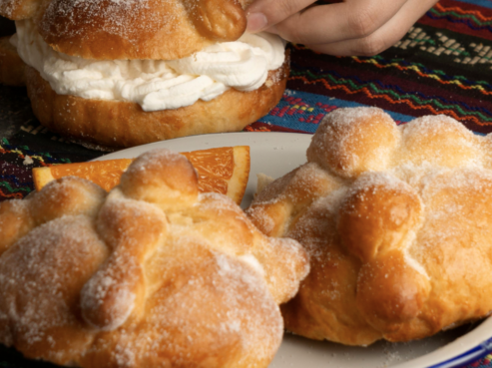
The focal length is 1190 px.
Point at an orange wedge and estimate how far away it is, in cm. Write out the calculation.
Location: (205, 164)
Opposite edges: (33, 174), (250, 166)
Size in pixels = sqrt((250 - 33)**2 + (174 - 166)**2) = 217 px
Actual size ~ 9.0 cm
Distance from the camera = focal length * actual size / size in pixels = 1190 * 9.0 / 217 = 49.4 cm
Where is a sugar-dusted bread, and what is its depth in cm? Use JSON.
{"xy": [139, 25], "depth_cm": 52.7}
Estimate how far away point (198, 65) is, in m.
0.542
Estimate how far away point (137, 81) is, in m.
0.548
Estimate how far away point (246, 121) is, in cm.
56.4
